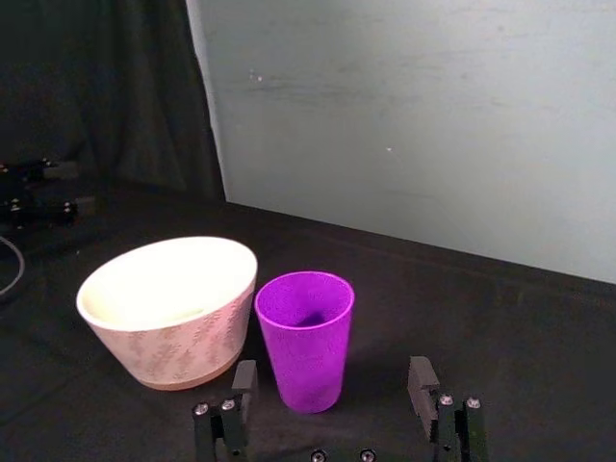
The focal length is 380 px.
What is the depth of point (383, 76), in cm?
71.5
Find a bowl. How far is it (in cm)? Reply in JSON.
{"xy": [182, 337], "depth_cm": 24.2}
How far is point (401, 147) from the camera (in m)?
0.75
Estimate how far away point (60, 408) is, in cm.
27.8
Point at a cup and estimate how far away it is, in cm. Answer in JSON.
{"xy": [305, 351], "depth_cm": 22.7}
